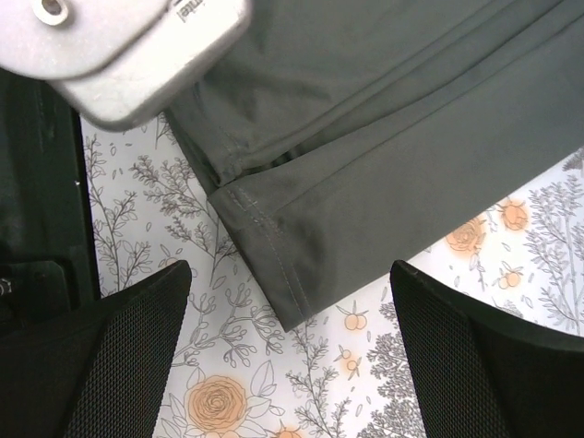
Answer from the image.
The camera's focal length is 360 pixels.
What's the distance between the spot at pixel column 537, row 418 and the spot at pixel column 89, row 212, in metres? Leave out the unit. 0.232
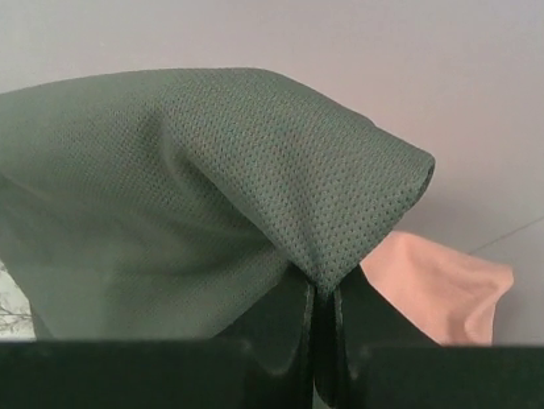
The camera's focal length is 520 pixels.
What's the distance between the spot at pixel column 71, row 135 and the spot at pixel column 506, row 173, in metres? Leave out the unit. 0.337
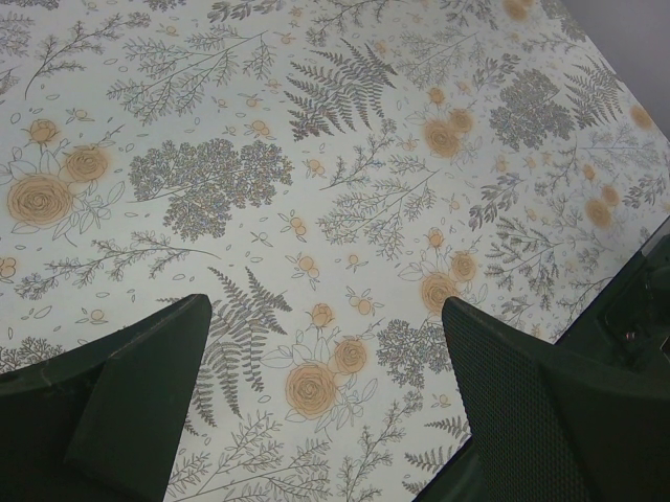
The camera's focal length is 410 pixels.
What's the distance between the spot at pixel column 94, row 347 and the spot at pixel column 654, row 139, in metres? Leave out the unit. 0.731
